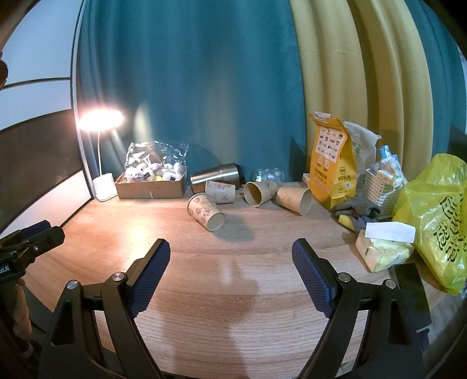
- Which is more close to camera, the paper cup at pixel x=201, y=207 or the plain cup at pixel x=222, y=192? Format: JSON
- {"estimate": "paper cup"}
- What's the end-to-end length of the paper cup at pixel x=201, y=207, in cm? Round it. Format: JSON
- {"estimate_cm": 10}
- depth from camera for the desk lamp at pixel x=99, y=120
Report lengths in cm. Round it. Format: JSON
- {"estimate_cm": 43}
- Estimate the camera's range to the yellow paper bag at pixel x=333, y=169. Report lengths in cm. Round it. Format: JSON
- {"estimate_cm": 41}
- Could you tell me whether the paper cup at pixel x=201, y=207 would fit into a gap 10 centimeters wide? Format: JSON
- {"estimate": true}
